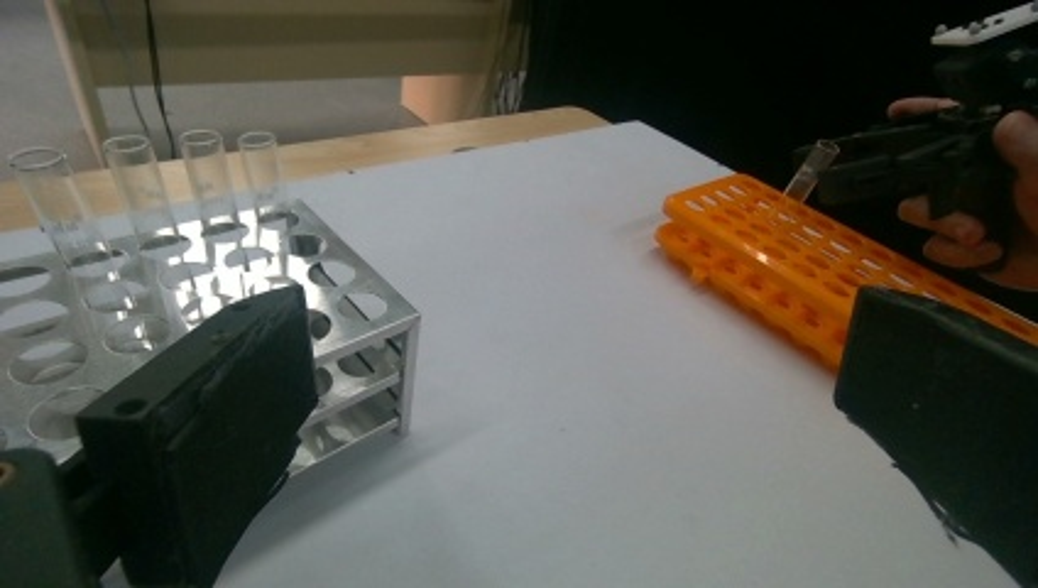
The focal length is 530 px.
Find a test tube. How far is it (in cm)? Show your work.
Pixel: (204, 153)
Endpoints: (198, 131), (219, 232)
Apparent size = √((219 − 198)² + (232 − 131)²) = 103 px
True size ≈ 4.3 cm
Depth = focal length × true size / apparent size = 530 × 4.3 / 103 = 22.1 cm
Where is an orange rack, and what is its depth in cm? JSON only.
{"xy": [755, 243], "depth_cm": 36.9}
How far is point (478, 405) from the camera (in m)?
0.276
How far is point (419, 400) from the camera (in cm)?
27.0
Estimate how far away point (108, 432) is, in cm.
5.3
